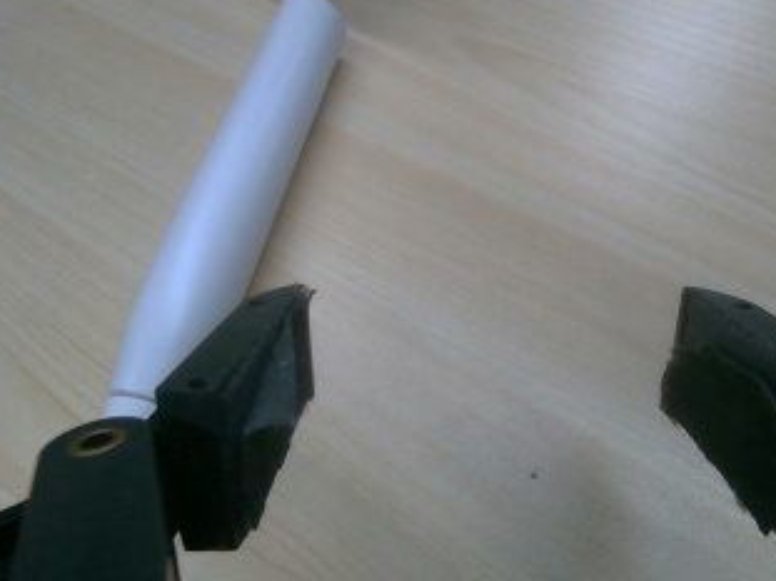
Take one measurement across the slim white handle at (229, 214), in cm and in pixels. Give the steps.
Real size ≈ 2.3 cm
Edge pixels: (187, 193), (265, 232)
Apparent size = √((265 − 187)² + (232 − 193)²) = 87 px
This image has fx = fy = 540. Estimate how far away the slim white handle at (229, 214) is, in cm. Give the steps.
Depth = focal length × real size / apparent size = 540 × 2.3 / 87 = 14.3 cm
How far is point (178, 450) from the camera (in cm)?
6.4
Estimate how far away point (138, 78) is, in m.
0.209
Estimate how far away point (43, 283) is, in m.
0.161
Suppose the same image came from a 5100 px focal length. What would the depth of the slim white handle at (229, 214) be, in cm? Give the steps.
Depth = focal length × real size / apparent size = 5100 × 2.3 / 87 = 134.8 cm
